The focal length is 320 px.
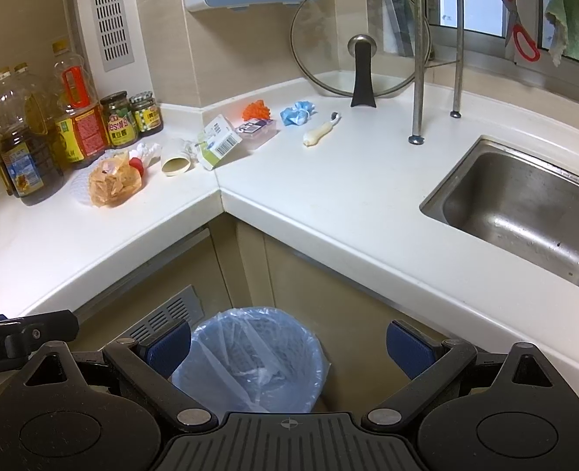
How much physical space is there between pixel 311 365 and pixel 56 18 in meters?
0.887

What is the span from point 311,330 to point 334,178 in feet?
0.808

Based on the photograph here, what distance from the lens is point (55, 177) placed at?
0.524m

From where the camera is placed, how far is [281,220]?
379 mm

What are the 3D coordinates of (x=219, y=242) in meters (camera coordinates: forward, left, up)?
(0.515, 0.113, -0.011)

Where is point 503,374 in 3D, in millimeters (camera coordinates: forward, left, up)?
(63, -53, -34)

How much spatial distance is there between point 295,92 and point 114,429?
0.814 m

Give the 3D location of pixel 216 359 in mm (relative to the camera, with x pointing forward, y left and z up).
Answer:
(559, 135, -228)

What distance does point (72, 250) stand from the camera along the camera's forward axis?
365 mm

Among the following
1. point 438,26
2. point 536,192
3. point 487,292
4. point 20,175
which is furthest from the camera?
point 438,26

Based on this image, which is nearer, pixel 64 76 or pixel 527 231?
pixel 64 76

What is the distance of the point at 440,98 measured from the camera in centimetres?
69.1

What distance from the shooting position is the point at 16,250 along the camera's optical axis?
0.385 meters

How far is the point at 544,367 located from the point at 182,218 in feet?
1.354

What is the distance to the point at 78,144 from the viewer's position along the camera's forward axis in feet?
1.860

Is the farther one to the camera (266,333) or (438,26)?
(438,26)

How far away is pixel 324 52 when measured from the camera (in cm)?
78.8

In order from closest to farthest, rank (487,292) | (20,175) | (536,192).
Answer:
(487,292) → (20,175) → (536,192)

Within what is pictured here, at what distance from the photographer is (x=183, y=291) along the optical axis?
0.490 m

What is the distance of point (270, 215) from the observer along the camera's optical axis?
1.273ft

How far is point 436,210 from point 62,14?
83.3 centimetres

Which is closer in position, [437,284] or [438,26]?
[437,284]

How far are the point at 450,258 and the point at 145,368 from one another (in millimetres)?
303
